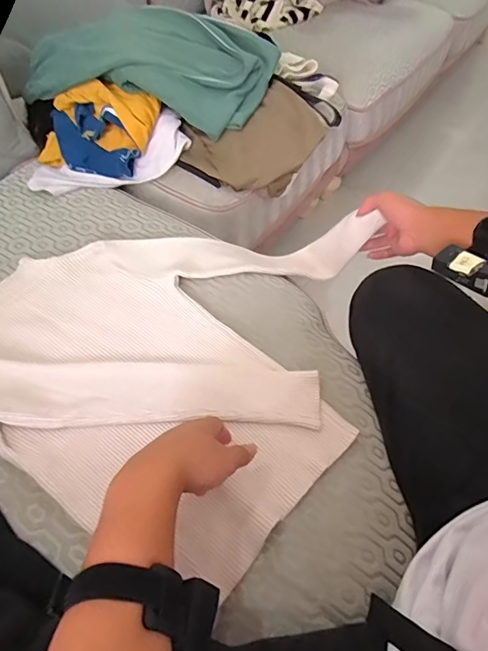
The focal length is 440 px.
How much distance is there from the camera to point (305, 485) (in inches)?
19.15

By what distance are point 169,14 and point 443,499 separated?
0.958m

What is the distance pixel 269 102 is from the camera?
2.851 feet

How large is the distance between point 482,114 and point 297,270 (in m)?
1.462

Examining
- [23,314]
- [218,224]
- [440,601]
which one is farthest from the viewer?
[218,224]

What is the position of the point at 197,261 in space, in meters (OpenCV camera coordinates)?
(-0.070, -0.098, 0.663)

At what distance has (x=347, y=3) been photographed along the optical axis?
4.313 feet

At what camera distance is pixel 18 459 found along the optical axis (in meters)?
0.491

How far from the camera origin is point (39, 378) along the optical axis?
538mm

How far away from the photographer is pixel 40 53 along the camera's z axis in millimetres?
842

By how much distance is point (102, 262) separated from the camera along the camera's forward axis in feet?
2.192

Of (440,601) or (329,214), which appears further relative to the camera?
(329,214)

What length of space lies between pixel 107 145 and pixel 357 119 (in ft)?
2.173

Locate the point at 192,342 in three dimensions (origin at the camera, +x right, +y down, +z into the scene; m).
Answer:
(-0.069, 0.023, 0.581)

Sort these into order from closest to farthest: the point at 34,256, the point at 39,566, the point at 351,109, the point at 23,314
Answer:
the point at 39,566, the point at 23,314, the point at 34,256, the point at 351,109

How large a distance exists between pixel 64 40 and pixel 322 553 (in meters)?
0.965

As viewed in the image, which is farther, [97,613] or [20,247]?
[20,247]

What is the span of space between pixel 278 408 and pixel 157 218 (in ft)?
1.351

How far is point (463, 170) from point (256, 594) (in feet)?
6.082

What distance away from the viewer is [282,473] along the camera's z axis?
490 millimetres

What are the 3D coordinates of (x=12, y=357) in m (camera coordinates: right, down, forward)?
(-0.301, 0.041, 0.571)

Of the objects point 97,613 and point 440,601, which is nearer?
point 97,613

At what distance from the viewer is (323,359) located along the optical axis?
599 mm
